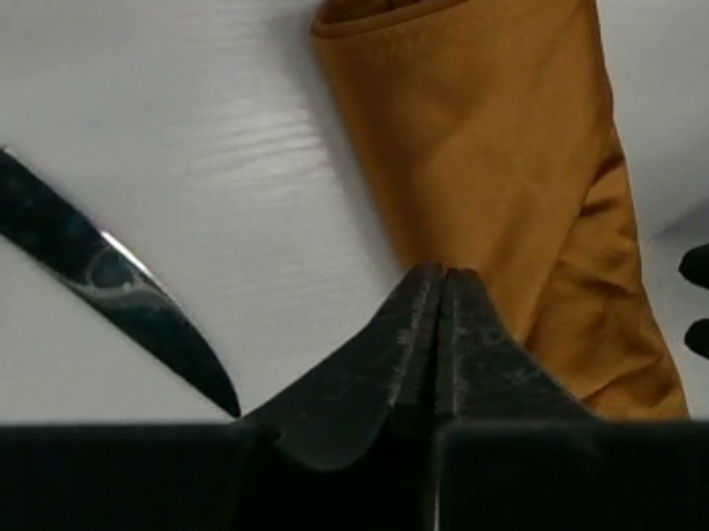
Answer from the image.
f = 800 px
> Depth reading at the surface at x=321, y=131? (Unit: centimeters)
24.4 cm
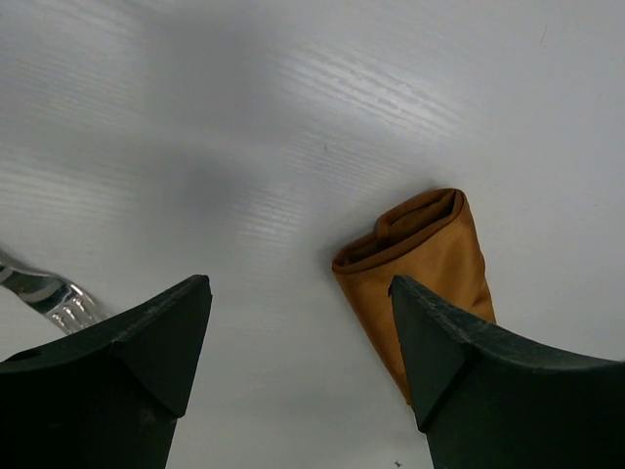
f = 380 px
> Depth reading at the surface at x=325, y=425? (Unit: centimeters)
30.9 cm
